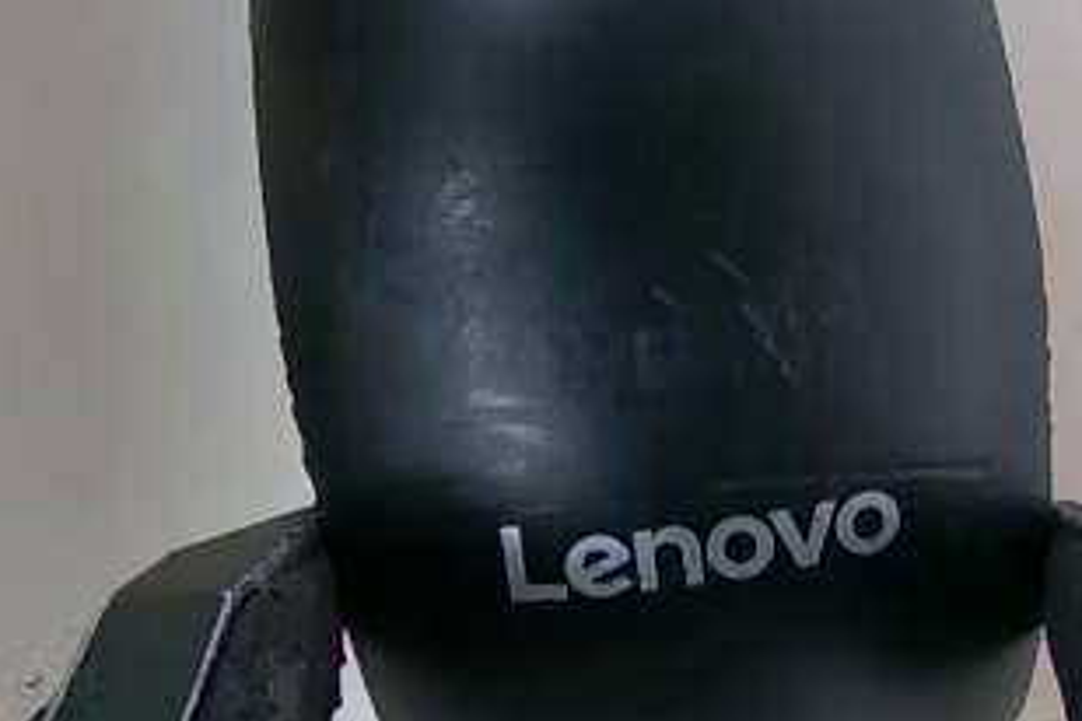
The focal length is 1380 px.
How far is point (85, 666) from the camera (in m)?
0.069
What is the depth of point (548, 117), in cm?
9.1
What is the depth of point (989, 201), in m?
0.096
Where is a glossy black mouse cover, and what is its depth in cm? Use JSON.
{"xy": [649, 218], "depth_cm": 8.8}
